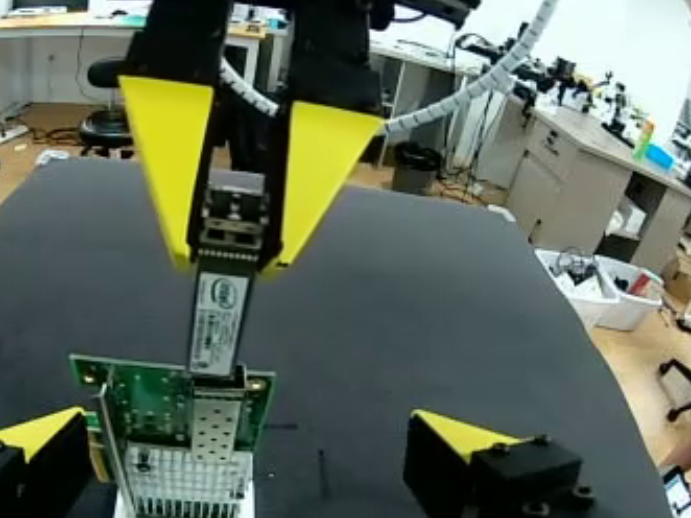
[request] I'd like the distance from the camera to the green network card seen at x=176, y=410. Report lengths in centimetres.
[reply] approximately 13.6 cm
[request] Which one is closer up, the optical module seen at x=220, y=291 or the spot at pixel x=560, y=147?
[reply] the optical module seen at x=220, y=291
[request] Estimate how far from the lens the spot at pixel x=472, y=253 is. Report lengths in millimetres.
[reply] approximately 542 mm
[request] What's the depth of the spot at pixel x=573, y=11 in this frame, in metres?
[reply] approximately 2.469 m
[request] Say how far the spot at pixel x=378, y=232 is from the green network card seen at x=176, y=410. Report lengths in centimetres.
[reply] approximately 40.7 cm
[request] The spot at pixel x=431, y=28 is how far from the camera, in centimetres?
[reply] approximately 253.0 cm
